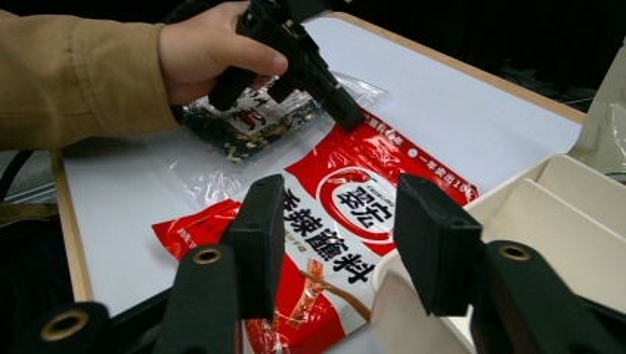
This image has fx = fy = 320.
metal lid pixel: No metal lid in this image
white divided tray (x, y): [576, 214]
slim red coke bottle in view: False
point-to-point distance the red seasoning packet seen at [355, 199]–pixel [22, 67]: 29.0 cm
